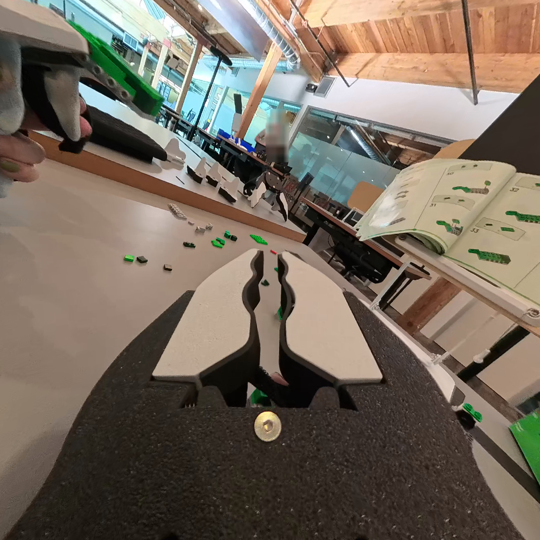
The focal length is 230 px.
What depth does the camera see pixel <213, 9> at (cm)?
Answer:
378.0 centimetres.
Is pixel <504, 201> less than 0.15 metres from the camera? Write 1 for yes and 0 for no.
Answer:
0
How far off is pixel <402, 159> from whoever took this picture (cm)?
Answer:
378.6 centimetres.
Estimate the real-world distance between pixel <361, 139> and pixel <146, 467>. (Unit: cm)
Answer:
529.0 centimetres.
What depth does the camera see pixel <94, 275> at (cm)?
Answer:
19.7 centimetres.
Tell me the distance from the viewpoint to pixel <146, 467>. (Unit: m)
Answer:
0.043 metres.
